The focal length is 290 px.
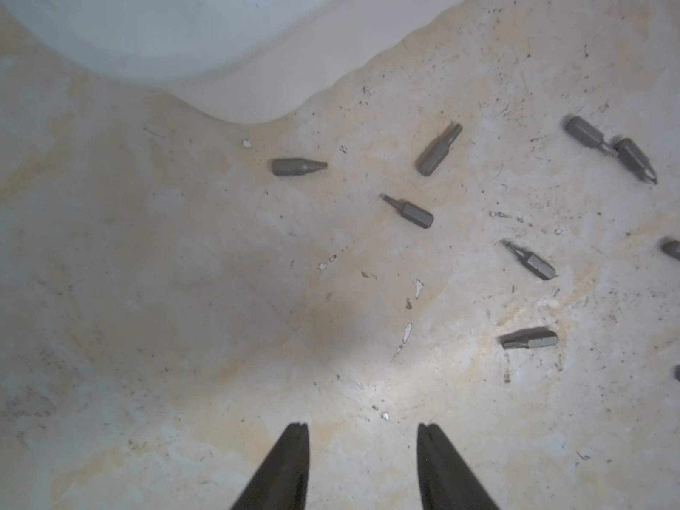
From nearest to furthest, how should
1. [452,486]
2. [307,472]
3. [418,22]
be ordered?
[452,486], [307,472], [418,22]

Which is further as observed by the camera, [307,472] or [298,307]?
[298,307]

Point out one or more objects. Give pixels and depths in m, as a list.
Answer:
- desktop (157,308): 0.145 m

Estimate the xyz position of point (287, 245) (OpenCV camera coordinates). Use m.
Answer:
(-0.025, -0.004, 0.138)

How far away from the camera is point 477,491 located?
6.1 centimetres

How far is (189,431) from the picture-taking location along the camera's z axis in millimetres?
150

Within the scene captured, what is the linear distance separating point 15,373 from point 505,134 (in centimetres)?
26.8

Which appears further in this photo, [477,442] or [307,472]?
[477,442]

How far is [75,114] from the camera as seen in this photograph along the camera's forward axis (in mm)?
139

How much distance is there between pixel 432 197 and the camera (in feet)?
0.429

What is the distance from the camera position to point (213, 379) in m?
0.147

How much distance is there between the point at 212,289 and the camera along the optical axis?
0.467 ft

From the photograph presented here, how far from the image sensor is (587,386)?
0.438ft

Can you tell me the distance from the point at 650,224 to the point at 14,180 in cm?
29.8

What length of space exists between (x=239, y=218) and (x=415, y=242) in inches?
3.31

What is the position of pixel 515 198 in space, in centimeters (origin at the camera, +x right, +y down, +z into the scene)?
(8.0, -2.4, 12.8)

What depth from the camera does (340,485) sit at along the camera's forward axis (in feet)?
0.481

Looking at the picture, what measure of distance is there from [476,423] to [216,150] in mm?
177
